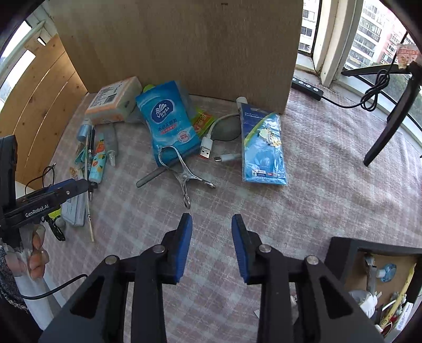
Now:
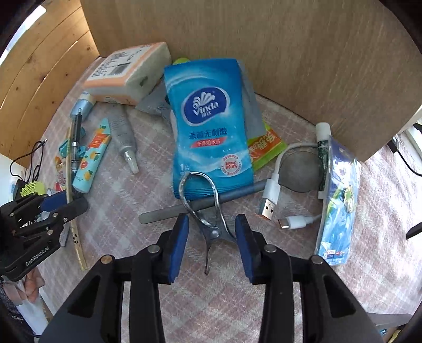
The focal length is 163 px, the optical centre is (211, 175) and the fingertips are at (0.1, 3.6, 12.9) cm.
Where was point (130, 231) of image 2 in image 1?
[129, 196]
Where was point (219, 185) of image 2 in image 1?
[180, 149]
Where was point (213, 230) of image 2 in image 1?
[183, 175]
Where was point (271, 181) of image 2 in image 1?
[205, 137]
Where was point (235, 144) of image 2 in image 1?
[183, 125]
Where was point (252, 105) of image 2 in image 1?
[188, 102]
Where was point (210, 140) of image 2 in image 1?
[169, 127]
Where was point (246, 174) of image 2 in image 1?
[194, 139]
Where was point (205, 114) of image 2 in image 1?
[163, 115]
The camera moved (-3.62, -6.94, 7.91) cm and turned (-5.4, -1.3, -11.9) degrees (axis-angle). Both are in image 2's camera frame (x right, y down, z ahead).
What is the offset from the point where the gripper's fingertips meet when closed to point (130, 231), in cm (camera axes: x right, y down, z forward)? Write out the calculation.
Same point in image 1: (129, 196)
Lens distortion: too large to triangulate
Estimated depth ≈ 14.0 cm
Right of the camera ≈ -8.0 cm
Down from the camera ≈ 5.6 cm
Offset = (right, down, depth) - fingertips = (-8.0, 5.6, 14.0) - (0.1, 3.6, 12.9) = (-8.1, 2.0, 1.1) cm
Between the fingers? no
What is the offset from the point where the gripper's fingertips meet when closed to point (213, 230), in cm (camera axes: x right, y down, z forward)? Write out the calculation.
Same point in image 1: (183, 175)
Lens distortion: small
Corrected for the turn = (183, 175) rotated by (5.4, 1.3, 11.9) degrees = (189, 154)
Parallax in y = 154 - 230 = -76 px
Pixels from centre = 154 - 175 = -21 px
Depth = (focal length · move down - pixels from centre · move ahead) / parallax = (163 · (-6.94) - (-21) · 7.91) / (-76) = (-1131.22 - (-166.11)) / (-76) = -965.11 / (-76) = 12.7 cm
Right of the camera = (x - centre x) · depth / focal length = (213 - 211) · 12.7 / 163 = 0.2 cm
Down from the camera = (y - centre y) · depth / focal length = (230 - 175) · 12.7 / 163 = 4.3 cm
Offset = (right, down, depth) - fingertips = (0.2, 4.3, 12.7) - (0.1, 3.6, 12.9) = (0.1, 0.7, -0.2) cm
Between the fingers? yes
